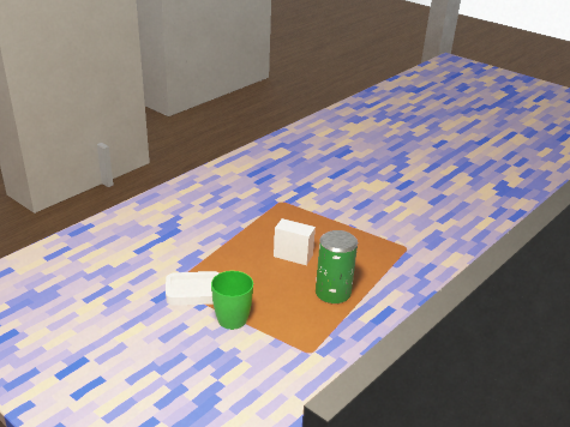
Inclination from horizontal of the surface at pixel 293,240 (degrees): 89 degrees
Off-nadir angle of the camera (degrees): 58 degrees
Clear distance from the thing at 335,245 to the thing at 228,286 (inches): 5.1in
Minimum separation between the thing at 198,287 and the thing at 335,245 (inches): 6.7in
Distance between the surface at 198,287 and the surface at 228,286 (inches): 3.4in
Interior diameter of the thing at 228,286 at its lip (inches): 2.7in
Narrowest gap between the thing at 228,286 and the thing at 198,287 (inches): 0.9in
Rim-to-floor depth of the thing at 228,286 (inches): 3.0in
